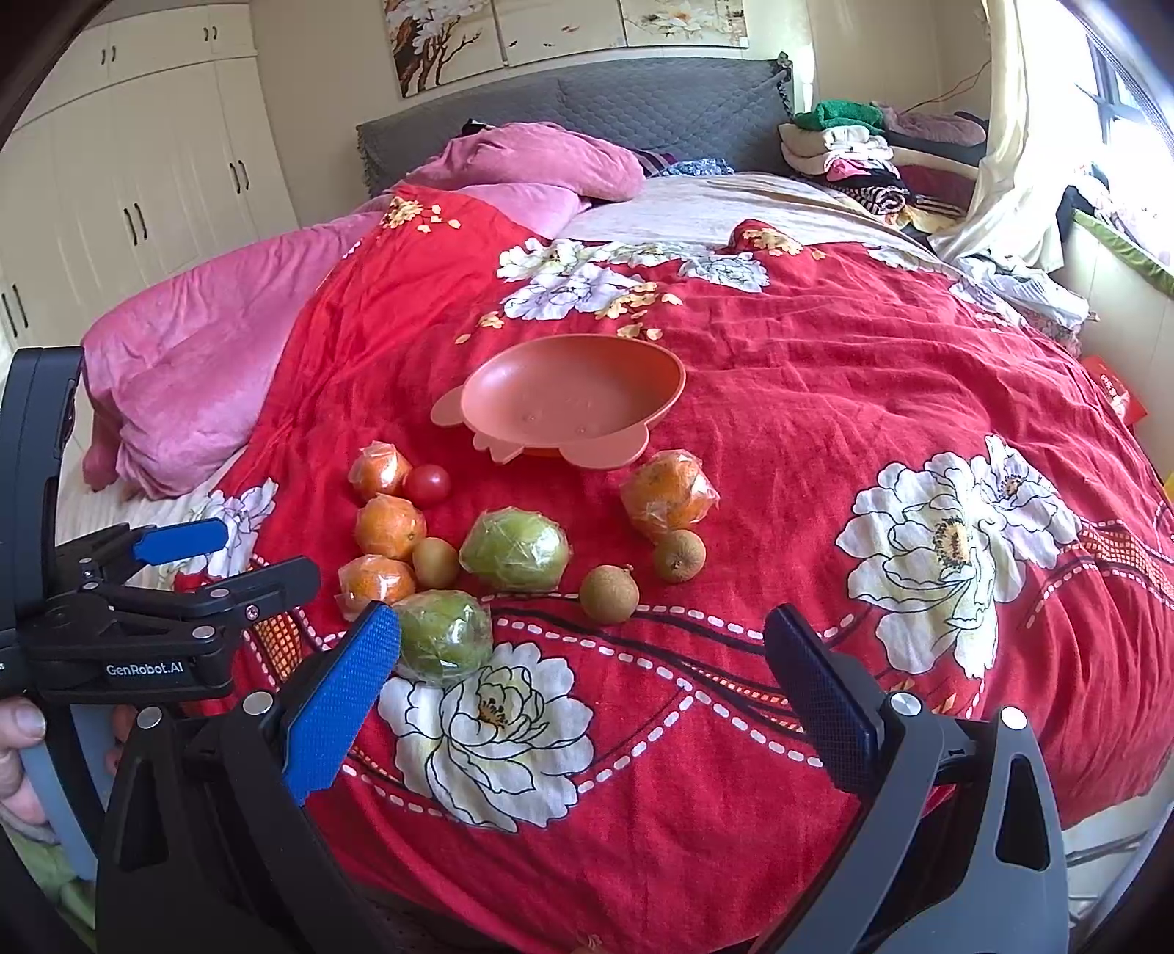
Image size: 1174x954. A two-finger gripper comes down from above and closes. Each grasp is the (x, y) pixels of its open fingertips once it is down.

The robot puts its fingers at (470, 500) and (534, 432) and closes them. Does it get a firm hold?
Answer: Yes

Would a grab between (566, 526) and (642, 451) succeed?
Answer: No

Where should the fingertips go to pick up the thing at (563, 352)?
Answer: [[462, 482], [528, 419]]

